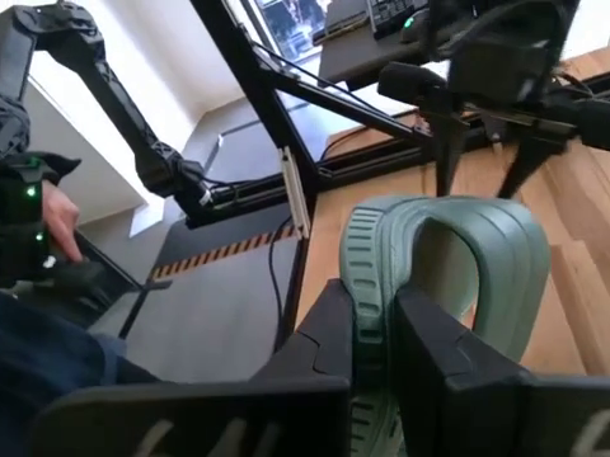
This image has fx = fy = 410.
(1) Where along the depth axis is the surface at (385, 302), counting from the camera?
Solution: 98 mm.
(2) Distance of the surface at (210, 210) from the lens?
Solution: 840 mm.
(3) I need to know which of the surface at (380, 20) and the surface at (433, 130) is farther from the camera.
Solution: The surface at (380, 20).
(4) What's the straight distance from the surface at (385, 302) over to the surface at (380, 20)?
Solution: 1015 mm.
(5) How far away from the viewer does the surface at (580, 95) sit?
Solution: 280 mm.
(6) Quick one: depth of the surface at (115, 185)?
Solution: 3126 mm.
